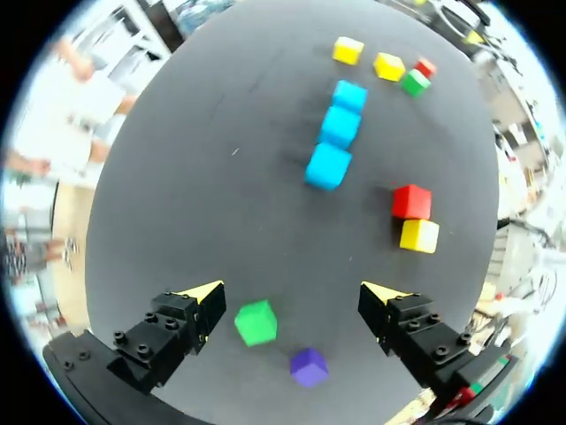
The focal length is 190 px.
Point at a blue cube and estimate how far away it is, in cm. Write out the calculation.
Pixel: (327, 167)
Edges: (310, 160), (344, 174)
Size in the image = sqrt((344 - 310)^2 + (174 - 160)^2) = 37 px
True size: about 3.1 cm
Distance from the camera = focal length * true size / size in the image = 190 * 3.1 / 37 = 15.9 cm
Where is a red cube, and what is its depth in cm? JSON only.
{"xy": [411, 199], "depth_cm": 15.2}
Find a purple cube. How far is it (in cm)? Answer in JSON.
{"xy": [309, 371], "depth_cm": 14.1}
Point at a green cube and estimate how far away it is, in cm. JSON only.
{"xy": [256, 320], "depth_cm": 14.6}
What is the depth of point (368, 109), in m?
0.19
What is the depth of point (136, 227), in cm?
17.6
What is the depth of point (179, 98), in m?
0.19
